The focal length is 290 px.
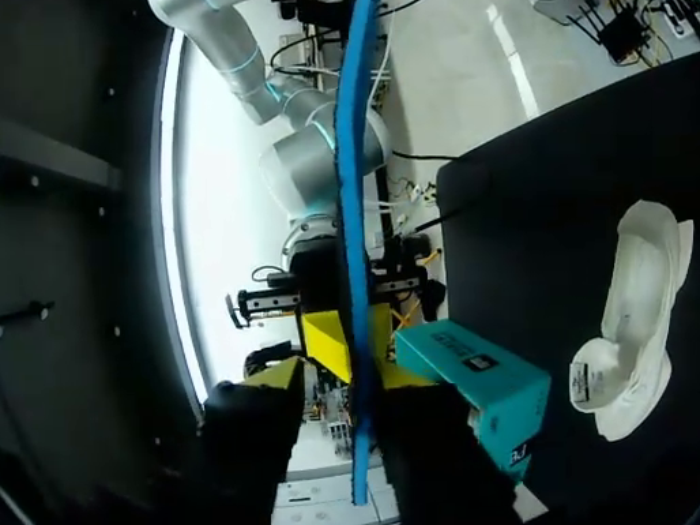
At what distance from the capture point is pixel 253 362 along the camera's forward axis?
2.42m

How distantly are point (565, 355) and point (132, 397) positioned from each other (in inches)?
144.35

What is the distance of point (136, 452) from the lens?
205.4 centimetres

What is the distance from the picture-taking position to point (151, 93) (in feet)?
7.69

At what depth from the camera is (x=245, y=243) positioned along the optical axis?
2.98 m

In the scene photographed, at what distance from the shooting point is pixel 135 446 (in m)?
2.07

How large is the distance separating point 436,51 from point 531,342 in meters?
2.15

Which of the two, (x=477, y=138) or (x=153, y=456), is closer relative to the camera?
(x=477, y=138)

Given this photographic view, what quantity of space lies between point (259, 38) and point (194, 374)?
14.086ft

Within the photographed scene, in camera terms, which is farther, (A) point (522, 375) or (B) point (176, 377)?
(B) point (176, 377)

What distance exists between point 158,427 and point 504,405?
3713 mm

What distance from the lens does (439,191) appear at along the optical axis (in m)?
0.72

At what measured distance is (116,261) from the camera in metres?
2.44

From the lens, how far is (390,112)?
2809 millimetres

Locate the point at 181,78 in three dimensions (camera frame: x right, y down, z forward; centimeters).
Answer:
(-213.0, -237.6, 265.9)

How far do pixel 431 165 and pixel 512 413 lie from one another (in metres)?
2.18

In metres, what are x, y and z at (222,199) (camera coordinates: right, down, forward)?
(-1.404, -0.694, 2.908)

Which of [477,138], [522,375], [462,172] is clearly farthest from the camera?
[477,138]

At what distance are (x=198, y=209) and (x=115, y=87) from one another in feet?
6.95

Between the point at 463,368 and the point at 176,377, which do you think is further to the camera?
the point at 176,377

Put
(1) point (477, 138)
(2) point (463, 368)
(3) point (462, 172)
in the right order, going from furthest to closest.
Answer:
(1) point (477, 138), (3) point (462, 172), (2) point (463, 368)

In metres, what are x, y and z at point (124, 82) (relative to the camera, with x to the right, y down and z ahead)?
(-2.782, -2.258, 2.202)

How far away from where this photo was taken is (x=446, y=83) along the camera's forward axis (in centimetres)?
170.3
